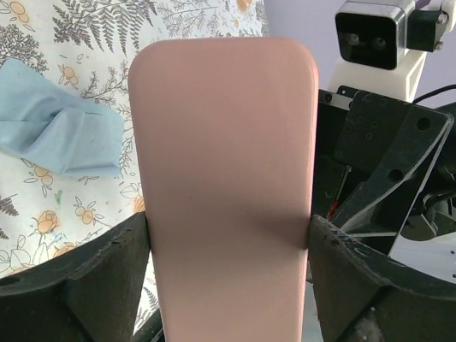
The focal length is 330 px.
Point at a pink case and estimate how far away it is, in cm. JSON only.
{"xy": [225, 108], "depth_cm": 12.1}
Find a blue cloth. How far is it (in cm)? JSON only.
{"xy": [69, 135], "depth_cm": 29.0}
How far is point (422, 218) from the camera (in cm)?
29.6
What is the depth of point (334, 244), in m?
0.104
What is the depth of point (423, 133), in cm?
18.6
